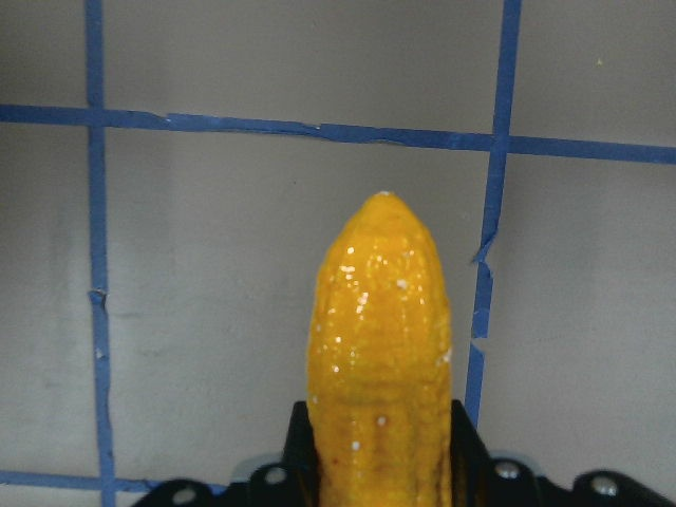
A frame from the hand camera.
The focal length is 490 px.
- How far off is point (339, 170) from whoever took this picture?
[A] 13.7 centimetres
[B] 144.5 centimetres
[C] 30.0 centimetres
[D] 65.9 centimetres
- [C]
- Do you think point (632, 458) or the corn at (380, 338) is closer to the camera?
[A] point (632, 458)
[B] the corn at (380, 338)
- [B]
- How far back from the lens is point (166, 17)?
[A] 74.2 centimetres
[B] 45.9 centimetres
[C] 28.5 centimetres
[D] 119.7 centimetres
- [C]
- Going by depth from the camera, is point (442, 358) the nearer one relative to point (586, 124)?
[A] No
[B] Yes
- [B]
- If you stretched a string from point (166, 17) straight to the corn at (380, 338), how long would it be?
[A] 25.2 centimetres
[B] 12.3 centimetres
[C] 51.6 centimetres
[D] 6.0 centimetres
- [A]
- Estimate how far from the lens point (208, 397) is.
[A] 22.4 centimetres
[B] 67.8 centimetres
[C] 46.8 centimetres
[D] 32.4 centimetres
- [D]
